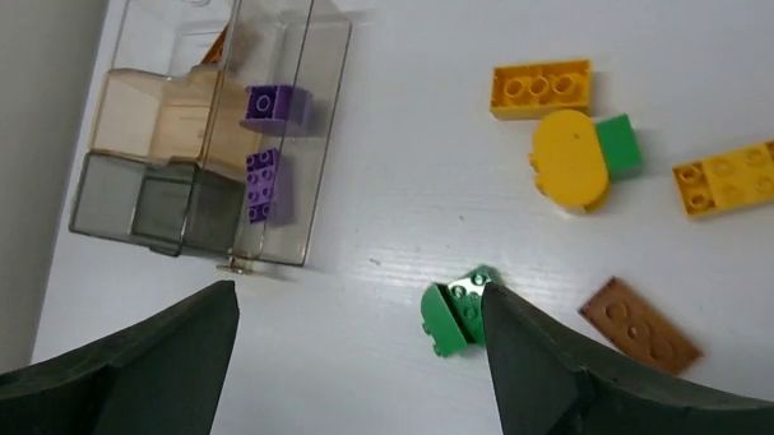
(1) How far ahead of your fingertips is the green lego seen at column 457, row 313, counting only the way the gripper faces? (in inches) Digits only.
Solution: 3.6
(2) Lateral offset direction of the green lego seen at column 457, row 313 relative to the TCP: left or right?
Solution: right
